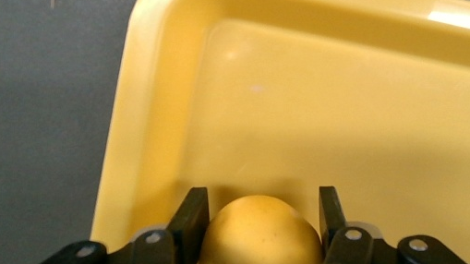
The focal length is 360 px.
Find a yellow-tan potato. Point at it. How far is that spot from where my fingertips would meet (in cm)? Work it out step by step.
Where the fingertips would meet: at (263, 221), depth ≈ 16.4 cm
Yellow-tan potato: at (263, 241), depth ≈ 12.4 cm
Ahead = object depth - fingertip depth = 12.4 - 16.4 = -4.0 cm
Right of the fingertips ≈ 0.2 cm
Down from the fingertips ≈ -0.8 cm
Total distance = sqrt(ahead^2 + right^2 + down^2) = sqrt((-4.0)^2 + 0.2^2 + (-0.8)^2) = 4.1 cm
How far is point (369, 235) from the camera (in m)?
0.116
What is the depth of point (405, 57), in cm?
17.5
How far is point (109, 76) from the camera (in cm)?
17.0
